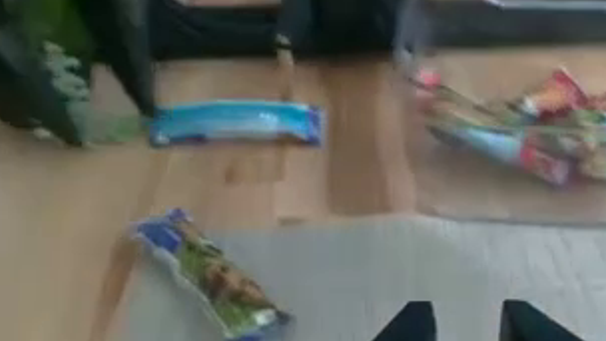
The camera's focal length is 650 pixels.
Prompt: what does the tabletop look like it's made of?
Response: light brown wood

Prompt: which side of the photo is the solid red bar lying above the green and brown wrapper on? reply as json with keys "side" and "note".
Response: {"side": "left", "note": "the bar above the green and brown wrapper is light blue, not red"}

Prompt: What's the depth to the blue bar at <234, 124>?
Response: Approx. 51.6 centimetres

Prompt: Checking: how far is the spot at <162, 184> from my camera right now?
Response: Approx. 48.7 centimetres

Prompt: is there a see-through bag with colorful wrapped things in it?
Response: yes, there's a clear bag of colorful wrapped items on the right.

